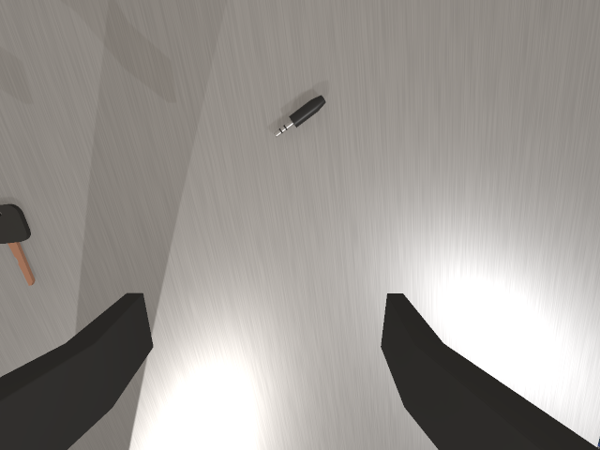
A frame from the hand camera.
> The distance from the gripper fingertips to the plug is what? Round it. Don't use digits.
thirteen centimetres
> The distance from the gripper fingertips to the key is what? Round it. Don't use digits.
twenty-one centimetres
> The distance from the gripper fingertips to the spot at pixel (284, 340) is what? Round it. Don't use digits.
fifteen centimetres
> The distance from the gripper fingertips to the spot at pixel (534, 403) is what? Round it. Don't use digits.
thirty-one centimetres
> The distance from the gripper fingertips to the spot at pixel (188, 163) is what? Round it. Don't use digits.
fourteen centimetres
